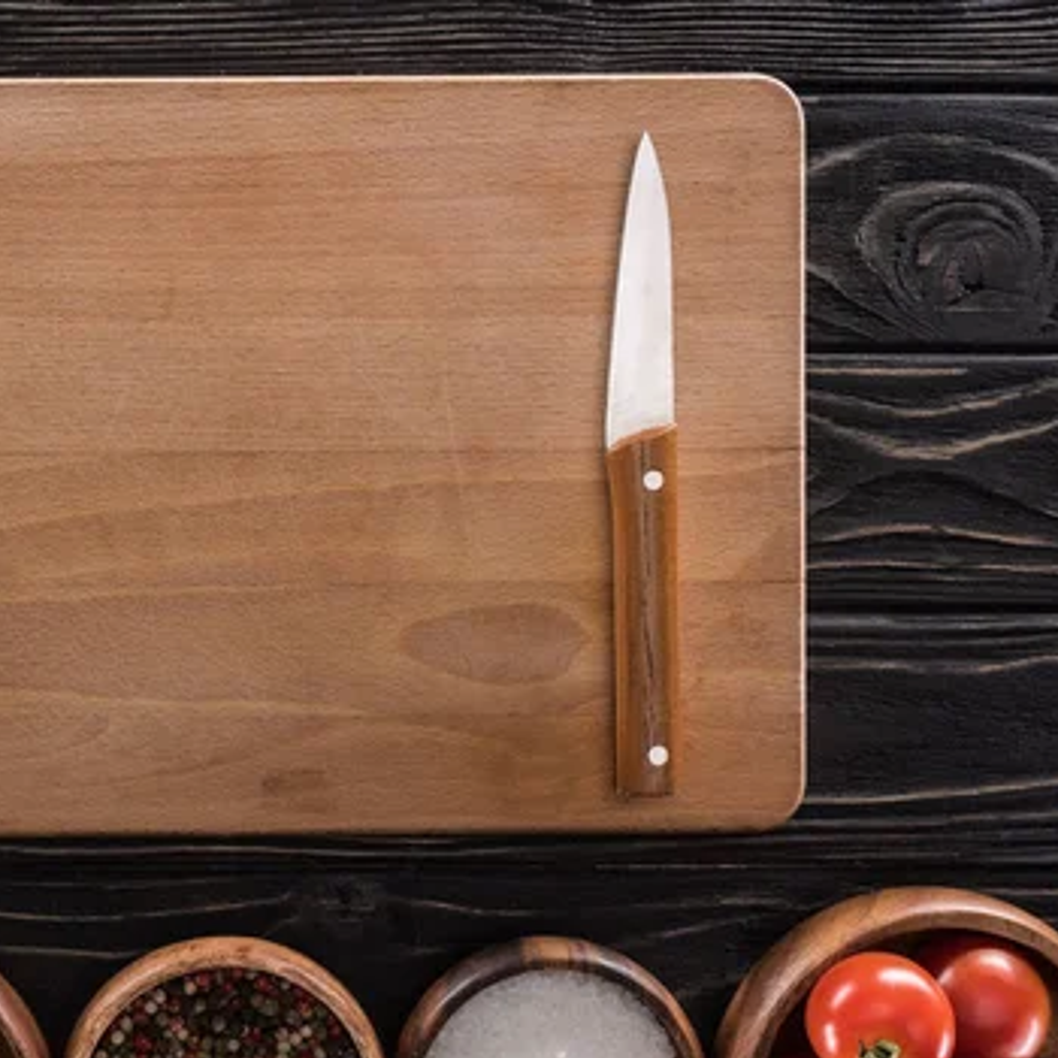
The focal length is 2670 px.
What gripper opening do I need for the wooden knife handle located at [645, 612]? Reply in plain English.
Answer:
The wooden knife handle located at [645, 612] has a width of 1.8 cm.
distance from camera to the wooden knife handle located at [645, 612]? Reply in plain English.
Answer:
The z-distance from the camera to the wooden knife handle located at [645, 612] is 76.7 cm.
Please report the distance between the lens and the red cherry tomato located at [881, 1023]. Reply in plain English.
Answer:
The depth of the red cherry tomato located at [881, 1023] is 74.4 cm.
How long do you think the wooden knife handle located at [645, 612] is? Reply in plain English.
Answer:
The longest measurement of the wooden knife handle located at [645, 612] is around 10.4 cm.
